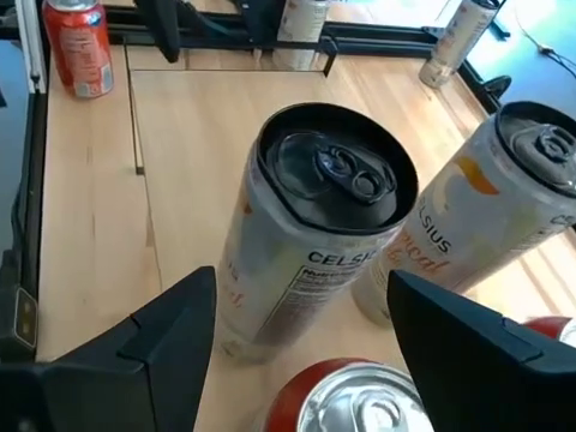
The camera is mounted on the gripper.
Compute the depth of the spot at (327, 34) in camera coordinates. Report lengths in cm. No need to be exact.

Roughly 73 centimetres.

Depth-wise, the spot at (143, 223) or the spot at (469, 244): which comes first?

Going with the spot at (469, 244).

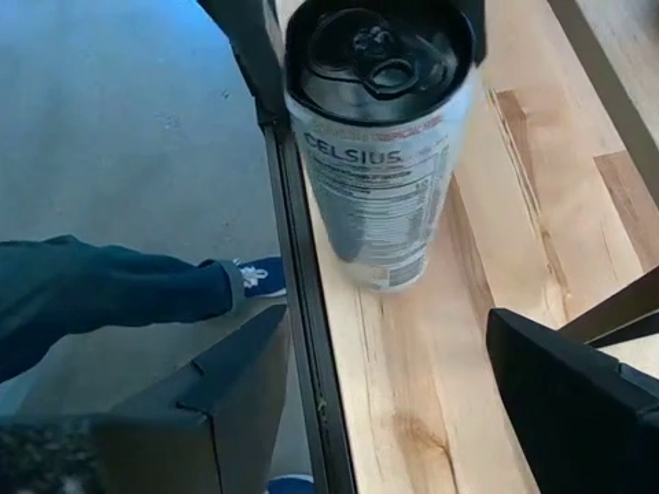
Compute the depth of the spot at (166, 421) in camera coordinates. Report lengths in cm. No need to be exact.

Roughly 5 centimetres.

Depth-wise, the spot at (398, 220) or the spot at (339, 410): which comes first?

Going with the spot at (398, 220).

